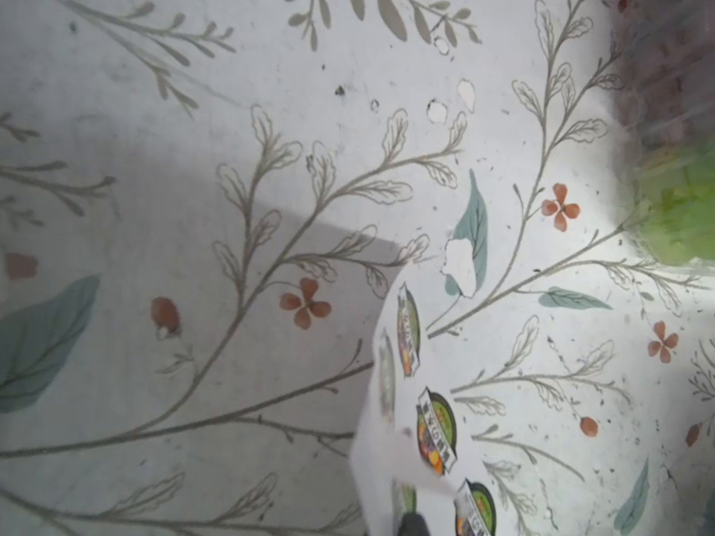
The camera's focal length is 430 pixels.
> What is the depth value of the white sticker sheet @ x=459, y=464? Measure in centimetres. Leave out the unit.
11.9
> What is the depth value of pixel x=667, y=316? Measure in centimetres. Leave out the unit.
14.0
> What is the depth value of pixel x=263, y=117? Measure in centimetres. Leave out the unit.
11.3
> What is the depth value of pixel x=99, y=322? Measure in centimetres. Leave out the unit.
10.4
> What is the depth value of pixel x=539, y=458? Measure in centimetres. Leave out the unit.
12.7
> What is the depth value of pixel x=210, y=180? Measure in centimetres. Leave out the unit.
11.0
